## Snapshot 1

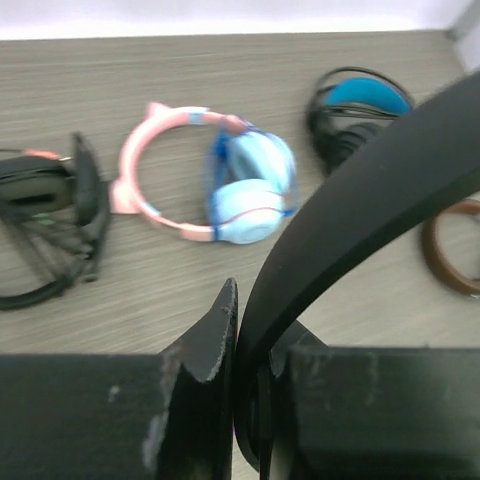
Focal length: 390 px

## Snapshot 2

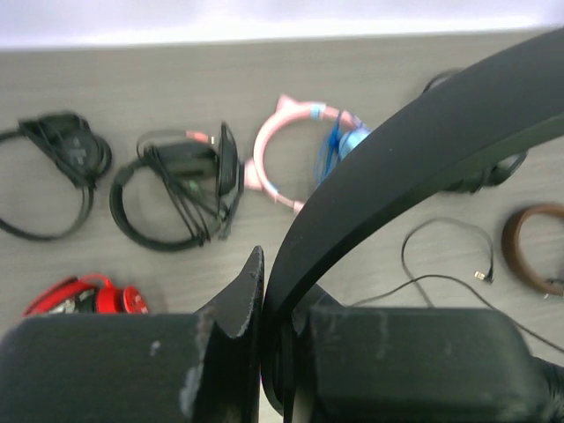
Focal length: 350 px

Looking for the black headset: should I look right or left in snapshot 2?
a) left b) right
a)

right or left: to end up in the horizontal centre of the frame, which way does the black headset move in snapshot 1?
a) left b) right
b)

